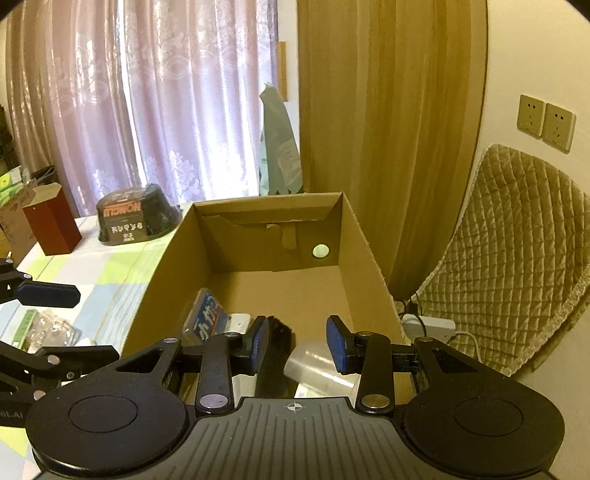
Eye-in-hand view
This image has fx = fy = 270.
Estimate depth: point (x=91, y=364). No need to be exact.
11 cm
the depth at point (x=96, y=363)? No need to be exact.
12 cm
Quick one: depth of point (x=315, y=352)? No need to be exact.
26 cm
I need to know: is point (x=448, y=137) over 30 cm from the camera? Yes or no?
yes
